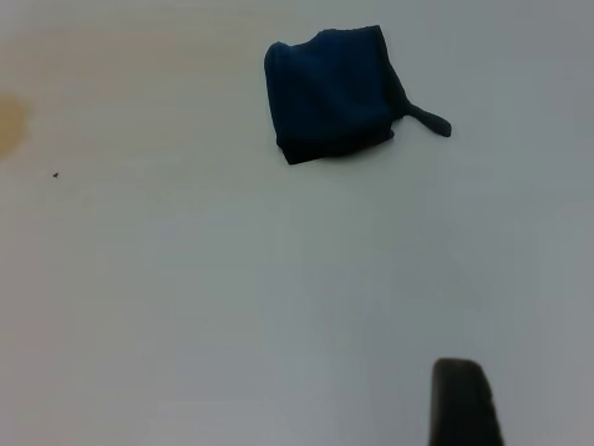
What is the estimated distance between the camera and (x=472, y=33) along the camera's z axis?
648mm

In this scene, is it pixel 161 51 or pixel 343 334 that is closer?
pixel 343 334

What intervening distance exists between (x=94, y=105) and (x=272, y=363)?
27.3 centimetres

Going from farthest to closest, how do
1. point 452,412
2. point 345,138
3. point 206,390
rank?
point 345,138 > point 206,390 > point 452,412

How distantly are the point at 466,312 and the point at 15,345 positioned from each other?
303mm

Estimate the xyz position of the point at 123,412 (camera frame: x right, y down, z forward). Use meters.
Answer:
(-0.109, 0.120, 0.490)

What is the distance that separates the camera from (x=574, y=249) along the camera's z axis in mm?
531

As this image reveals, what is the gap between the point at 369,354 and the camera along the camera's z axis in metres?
0.499

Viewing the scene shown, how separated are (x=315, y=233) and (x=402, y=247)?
64 mm

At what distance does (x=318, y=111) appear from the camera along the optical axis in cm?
60.3

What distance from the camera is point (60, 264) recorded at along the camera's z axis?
0.551 metres

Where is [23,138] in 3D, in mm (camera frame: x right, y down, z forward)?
(-217, -67, 613)

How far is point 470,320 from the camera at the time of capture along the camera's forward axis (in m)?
0.507

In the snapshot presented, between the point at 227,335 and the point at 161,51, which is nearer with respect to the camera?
the point at 227,335

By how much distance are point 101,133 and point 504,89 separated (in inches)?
12.92

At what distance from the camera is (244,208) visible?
1.860 ft

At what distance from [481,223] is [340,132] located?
0.426 ft

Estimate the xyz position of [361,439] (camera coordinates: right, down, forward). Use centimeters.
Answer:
(4.0, 13.3, 47.0)

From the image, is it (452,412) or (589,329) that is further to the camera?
(589,329)

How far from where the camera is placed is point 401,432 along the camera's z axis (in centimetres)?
47.0

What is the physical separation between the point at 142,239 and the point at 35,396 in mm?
127

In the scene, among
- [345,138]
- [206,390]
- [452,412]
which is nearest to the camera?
[452,412]

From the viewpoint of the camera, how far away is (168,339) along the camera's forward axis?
1.687 feet
